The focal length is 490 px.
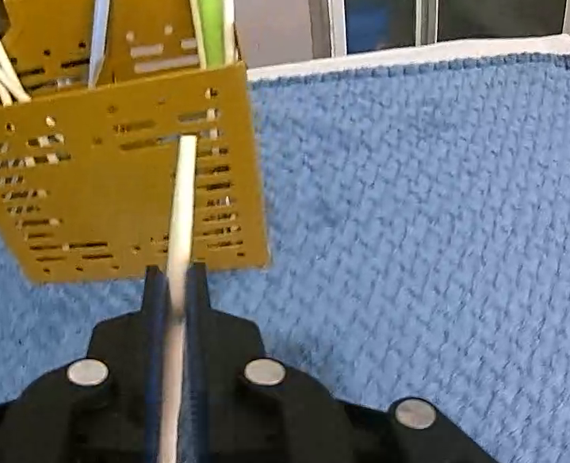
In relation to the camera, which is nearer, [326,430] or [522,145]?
[326,430]

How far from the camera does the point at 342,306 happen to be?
10.39 inches

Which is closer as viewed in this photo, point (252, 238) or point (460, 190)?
point (252, 238)

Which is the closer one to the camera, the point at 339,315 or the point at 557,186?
the point at 339,315

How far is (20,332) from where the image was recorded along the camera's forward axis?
25.4 centimetres

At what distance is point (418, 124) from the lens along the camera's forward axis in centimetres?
36.2

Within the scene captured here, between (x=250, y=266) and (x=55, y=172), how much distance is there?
0.123 metres

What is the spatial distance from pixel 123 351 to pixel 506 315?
224 mm

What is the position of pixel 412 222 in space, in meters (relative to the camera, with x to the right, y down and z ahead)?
(0.080, -0.004, 0.300)

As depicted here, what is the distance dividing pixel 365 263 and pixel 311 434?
214 millimetres

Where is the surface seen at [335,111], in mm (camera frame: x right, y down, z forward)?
(42, -93, 379)

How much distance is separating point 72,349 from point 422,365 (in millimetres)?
186

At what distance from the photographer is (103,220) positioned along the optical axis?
0.244 m

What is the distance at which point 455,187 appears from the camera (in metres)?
0.317

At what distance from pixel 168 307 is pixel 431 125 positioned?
0.302 meters

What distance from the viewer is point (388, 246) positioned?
289 millimetres

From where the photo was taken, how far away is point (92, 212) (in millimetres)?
239

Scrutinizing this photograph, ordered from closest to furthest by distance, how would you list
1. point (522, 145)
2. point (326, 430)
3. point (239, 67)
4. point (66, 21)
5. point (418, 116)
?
point (326, 430) < point (239, 67) < point (66, 21) < point (522, 145) < point (418, 116)

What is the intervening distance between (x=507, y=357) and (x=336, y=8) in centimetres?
113.8

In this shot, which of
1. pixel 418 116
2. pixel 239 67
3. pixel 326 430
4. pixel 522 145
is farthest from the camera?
pixel 418 116

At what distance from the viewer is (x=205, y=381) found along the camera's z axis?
0.284 ft

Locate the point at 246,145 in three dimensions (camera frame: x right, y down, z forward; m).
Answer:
(-0.018, -0.040, 0.223)

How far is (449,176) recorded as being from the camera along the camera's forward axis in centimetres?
32.4
